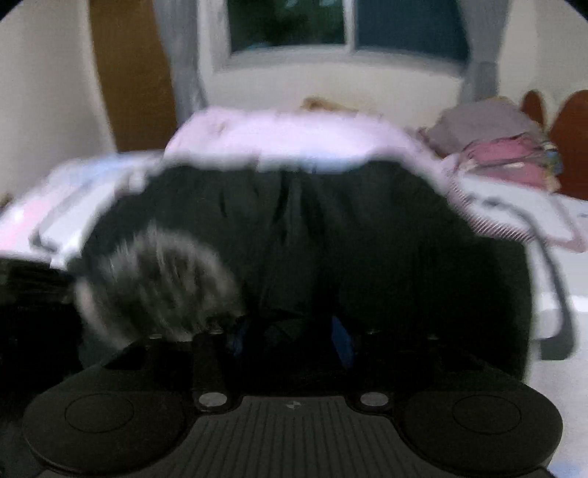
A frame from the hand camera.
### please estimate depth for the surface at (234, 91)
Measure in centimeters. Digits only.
156.5

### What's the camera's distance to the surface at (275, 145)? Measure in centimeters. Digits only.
57.9

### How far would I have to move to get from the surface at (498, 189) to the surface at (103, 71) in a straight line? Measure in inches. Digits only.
105.6

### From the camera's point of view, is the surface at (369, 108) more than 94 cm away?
yes

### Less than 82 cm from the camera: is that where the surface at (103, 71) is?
no

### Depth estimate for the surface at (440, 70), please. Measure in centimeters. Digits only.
118.7

